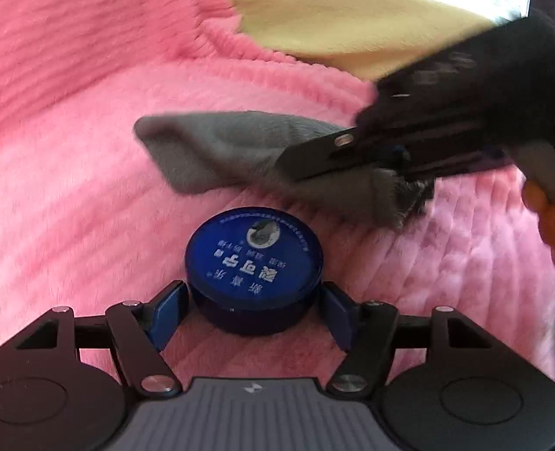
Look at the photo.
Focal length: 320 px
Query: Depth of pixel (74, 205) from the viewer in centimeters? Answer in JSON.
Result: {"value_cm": 19.1}
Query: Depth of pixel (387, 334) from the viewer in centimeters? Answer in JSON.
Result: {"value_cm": 8.1}
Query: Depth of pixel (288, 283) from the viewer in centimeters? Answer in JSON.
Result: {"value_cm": 12.7}
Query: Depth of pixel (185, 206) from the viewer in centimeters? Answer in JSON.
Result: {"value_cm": 20.2}
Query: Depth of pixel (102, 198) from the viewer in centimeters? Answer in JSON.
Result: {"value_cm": 19.9}
